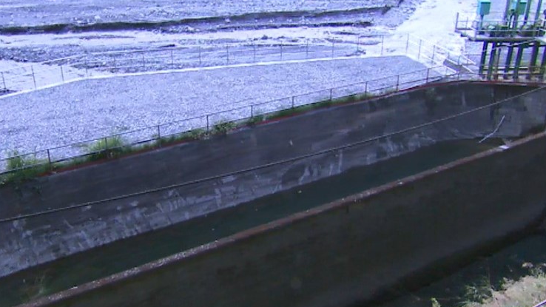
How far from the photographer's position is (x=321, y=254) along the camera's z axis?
43.9 feet

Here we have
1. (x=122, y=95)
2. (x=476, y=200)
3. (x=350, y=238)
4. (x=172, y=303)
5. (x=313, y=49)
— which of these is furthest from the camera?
(x=313, y=49)

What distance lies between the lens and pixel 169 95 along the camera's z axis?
20.9m

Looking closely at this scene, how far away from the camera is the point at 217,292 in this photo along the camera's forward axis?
468 inches

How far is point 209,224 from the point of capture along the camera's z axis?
16550 mm

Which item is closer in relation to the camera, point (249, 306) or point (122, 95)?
point (249, 306)

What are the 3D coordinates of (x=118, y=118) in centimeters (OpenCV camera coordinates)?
(-528, -117, 1850)

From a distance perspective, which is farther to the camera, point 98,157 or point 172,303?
point 98,157

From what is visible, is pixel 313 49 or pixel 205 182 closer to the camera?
pixel 205 182

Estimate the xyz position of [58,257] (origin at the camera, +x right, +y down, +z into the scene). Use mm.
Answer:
(-5734, 2755, 14093)

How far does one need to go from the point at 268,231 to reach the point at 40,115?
1044 cm

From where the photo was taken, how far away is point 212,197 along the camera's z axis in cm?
1697

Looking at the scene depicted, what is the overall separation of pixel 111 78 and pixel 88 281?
36.4 feet

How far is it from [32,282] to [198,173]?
19.3 feet

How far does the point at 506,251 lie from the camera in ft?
56.0

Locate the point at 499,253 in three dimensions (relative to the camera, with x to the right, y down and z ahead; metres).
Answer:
(6.56, 2.99, 17.00)

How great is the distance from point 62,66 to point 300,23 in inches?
608

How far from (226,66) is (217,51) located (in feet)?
10.2

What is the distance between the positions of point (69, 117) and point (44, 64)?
7957 mm

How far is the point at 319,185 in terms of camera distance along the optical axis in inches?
755

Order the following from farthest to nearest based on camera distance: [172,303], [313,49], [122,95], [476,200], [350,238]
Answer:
[313,49] → [122,95] → [476,200] → [350,238] → [172,303]

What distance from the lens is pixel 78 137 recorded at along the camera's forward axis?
1690 cm

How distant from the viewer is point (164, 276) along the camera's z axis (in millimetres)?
11042
